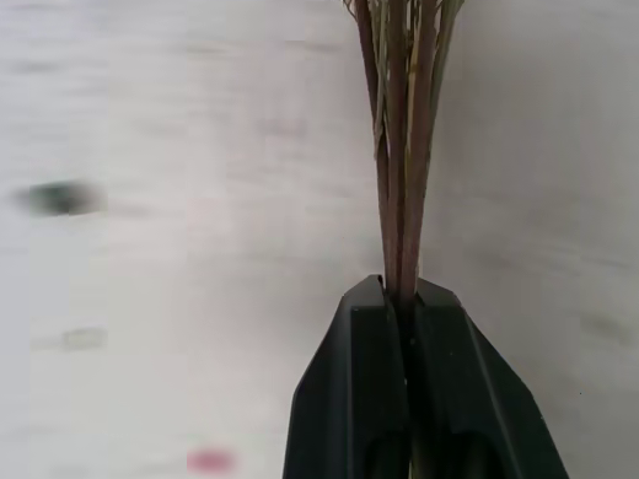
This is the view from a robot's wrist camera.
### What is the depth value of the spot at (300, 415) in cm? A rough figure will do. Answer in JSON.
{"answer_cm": 6}

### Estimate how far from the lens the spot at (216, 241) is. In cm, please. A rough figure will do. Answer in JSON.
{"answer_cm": 14}

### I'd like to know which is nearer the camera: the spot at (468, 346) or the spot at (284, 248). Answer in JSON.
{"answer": "spot at (468, 346)"}

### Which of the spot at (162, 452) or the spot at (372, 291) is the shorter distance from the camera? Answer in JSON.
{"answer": "spot at (372, 291)"}

